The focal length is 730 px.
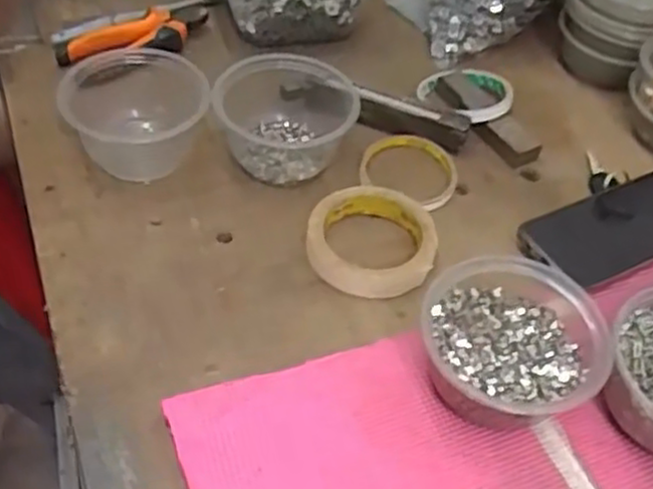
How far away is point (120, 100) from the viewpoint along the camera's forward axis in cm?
64.2

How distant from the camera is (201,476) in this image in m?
0.430

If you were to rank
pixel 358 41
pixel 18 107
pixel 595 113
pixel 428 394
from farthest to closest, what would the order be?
pixel 358 41, pixel 595 113, pixel 18 107, pixel 428 394

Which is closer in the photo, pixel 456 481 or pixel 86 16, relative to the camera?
pixel 456 481

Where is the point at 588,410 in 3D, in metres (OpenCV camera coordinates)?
(0.171, 0.109, 0.477)

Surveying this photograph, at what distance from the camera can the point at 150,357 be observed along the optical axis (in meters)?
0.491

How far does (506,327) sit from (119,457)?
0.865 ft

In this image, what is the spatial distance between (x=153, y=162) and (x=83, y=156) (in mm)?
57

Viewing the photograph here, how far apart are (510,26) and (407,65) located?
0.345 feet

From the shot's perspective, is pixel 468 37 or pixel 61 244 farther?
pixel 468 37

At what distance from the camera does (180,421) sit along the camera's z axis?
1.483ft

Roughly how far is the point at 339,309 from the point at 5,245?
0.723 meters

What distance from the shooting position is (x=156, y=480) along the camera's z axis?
1.443 feet

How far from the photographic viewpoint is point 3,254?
3.521 feet

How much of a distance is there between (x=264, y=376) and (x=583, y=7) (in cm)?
46.6

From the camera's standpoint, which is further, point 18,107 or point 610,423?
point 18,107

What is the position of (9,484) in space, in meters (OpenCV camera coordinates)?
(-0.519, 0.392, 1.163)

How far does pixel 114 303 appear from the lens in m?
0.523

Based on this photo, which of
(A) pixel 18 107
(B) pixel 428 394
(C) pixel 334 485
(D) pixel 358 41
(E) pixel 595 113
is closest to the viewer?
(C) pixel 334 485

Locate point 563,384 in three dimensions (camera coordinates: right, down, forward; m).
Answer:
(0.147, 0.087, 0.456)

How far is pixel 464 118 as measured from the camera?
25.10 inches

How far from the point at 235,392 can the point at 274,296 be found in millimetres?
87

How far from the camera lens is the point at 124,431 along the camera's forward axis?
457 millimetres
